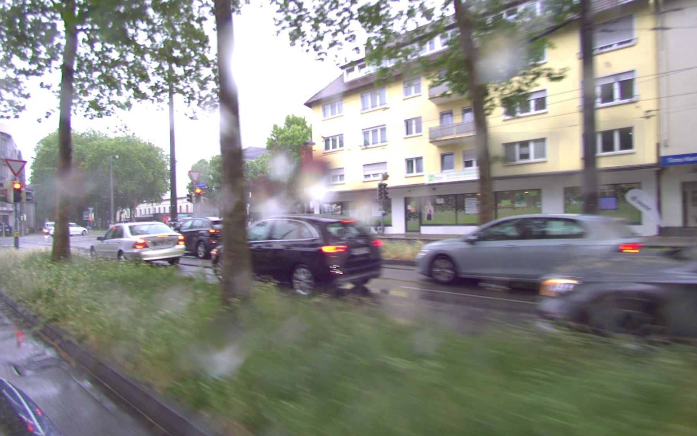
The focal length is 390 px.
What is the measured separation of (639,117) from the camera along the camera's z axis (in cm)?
1966

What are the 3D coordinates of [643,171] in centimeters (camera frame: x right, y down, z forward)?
(1447, -221, 1957)

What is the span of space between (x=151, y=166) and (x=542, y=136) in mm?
71407

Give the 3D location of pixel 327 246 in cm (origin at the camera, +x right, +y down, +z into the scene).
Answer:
(-38, 50, 693)

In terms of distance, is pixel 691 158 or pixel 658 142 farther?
pixel 658 142

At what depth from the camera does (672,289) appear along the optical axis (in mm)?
3364

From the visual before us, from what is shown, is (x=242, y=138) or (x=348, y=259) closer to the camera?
(x=242, y=138)

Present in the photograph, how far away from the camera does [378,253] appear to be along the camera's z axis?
24.5ft

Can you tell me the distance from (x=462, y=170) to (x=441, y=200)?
707 cm

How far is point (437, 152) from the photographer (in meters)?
26.6

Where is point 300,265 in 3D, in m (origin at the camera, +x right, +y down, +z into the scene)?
(-0.91, 0.87, 7.27)

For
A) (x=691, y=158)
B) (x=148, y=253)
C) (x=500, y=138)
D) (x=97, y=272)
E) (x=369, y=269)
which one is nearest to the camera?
(x=369, y=269)

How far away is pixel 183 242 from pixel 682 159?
21.1 meters

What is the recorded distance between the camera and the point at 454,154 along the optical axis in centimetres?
2580

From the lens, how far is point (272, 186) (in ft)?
249

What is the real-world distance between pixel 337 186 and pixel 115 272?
24.8 metres

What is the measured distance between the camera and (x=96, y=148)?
226 ft

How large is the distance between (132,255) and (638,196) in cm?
2199

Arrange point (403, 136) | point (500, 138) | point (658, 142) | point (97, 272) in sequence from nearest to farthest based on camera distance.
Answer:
point (97, 272)
point (658, 142)
point (500, 138)
point (403, 136)

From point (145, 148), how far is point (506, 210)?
70.4 m

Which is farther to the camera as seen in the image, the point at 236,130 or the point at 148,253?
the point at 148,253

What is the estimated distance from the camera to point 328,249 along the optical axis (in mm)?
6814

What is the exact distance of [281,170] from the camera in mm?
41890
